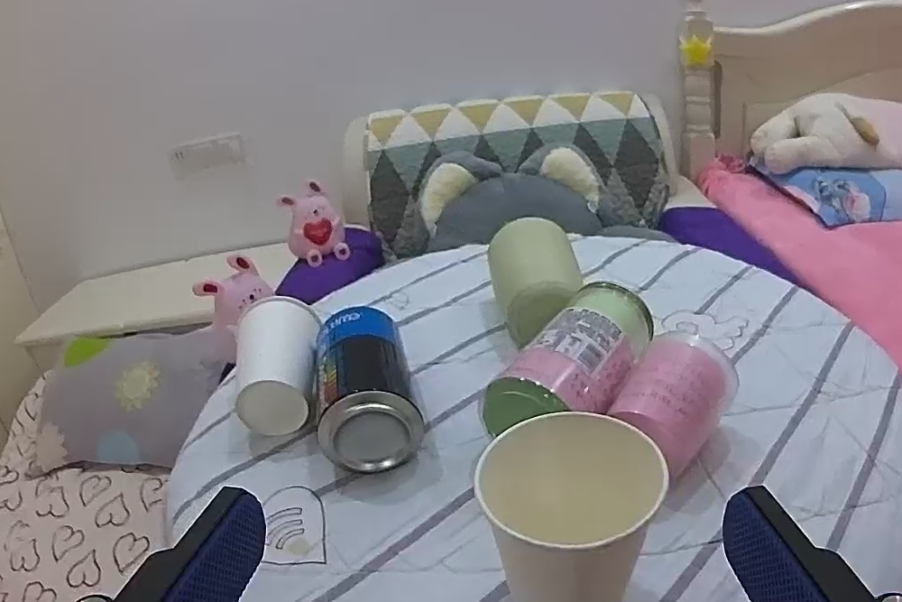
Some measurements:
What width must the gripper clear to close on the blue can? 5.9 cm
Along the viewing direction, how far away is the paper cup seen at (570, 488)? 23.2 cm
The green cup seen at (535, 273) vs the pink cup seen at (675, 394), which is nearer the lens? the pink cup
